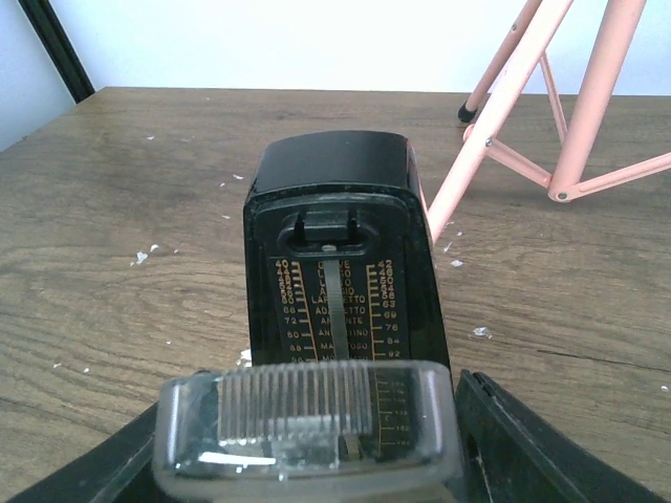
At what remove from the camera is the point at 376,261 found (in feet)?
0.300

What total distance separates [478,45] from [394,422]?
0.566 metres

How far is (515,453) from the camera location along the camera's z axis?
62mm

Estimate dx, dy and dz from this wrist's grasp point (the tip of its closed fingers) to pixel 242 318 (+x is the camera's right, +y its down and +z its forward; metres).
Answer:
(-0.072, 0.017, 0.220)

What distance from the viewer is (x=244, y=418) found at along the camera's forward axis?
2.44 inches

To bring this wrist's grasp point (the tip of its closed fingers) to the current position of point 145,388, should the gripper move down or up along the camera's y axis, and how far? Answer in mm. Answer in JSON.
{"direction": "down", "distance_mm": 60}

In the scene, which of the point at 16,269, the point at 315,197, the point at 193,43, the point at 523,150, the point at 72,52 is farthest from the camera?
the point at 72,52

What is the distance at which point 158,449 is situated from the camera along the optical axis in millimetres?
61

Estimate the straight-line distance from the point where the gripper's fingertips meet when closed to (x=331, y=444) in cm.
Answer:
3.4

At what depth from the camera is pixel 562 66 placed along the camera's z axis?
1.665 ft

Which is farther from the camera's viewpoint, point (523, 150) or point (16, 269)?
point (523, 150)

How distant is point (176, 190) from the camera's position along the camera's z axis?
455 mm

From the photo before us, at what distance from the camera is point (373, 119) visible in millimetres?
528

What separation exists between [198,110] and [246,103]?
7.3cm

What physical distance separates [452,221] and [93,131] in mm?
530

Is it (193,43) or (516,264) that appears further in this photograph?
(193,43)

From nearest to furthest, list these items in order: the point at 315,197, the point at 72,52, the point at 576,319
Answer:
the point at 315,197 → the point at 576,319 → the point at 72,52

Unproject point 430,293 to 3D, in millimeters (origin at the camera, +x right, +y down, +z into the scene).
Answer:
(23, 10, 99)

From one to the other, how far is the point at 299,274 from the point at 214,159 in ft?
1.442

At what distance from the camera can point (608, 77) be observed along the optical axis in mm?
257

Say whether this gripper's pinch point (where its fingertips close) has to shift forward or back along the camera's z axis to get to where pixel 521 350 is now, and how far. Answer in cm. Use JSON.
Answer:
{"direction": "forward", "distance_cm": 17.6}

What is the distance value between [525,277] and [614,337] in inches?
2.77

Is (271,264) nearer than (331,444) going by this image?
No

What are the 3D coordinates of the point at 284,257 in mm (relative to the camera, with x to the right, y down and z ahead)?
(-11, 1, 92)

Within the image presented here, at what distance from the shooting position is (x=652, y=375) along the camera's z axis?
0.249 meters

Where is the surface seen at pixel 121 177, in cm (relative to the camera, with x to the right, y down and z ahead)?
(-25.6, -8.9, 48.9)

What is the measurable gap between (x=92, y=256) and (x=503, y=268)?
37.1 centimetres
